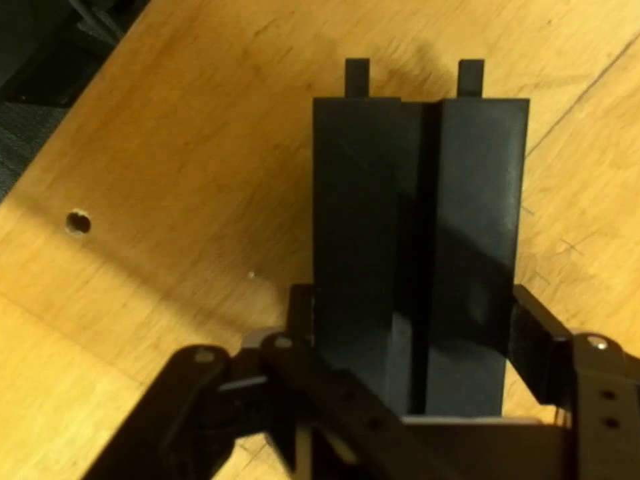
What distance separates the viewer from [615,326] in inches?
8.67

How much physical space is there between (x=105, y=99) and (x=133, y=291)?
0.07 m

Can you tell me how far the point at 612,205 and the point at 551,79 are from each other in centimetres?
6.0

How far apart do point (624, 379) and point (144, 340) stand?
0.546ft

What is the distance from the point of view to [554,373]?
0.420ft

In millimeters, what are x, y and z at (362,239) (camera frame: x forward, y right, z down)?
(149, 13, 0)

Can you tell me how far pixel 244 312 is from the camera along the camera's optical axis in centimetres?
20.0

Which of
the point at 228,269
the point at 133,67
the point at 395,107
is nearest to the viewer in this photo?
the point at 395,107

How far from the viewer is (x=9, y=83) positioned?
0.25 meters

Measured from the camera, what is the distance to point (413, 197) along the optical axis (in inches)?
6.23

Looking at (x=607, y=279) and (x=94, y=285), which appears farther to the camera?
(x=607, y=279)

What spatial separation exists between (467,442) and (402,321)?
7.7 centimetres

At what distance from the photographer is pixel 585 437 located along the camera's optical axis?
8.2cm

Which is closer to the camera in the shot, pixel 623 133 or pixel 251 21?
pixel 251 21

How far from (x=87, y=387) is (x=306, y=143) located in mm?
134

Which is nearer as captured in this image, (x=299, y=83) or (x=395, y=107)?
(x=395, y=107)

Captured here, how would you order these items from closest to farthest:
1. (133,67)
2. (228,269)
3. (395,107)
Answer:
1. (395,107)
2. (133,67)
3. (228,269)

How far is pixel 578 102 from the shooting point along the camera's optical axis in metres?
0.19

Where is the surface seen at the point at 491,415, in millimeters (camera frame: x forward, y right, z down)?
(163, 57, 59)

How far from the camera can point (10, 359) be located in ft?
0.64

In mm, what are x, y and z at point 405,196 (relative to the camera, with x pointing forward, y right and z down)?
(158, 28, -14)

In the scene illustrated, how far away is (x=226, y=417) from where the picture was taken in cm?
11.2

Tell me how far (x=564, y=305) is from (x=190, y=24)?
19.0 centimetres
